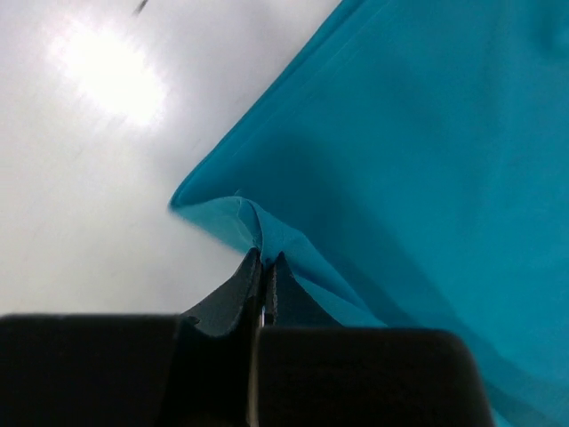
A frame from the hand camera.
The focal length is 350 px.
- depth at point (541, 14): 17.8 centimeters.
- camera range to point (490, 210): 22.8 centimeters.
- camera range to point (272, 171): 21.4 centimeters.
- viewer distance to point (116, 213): 21.8 centimeters.
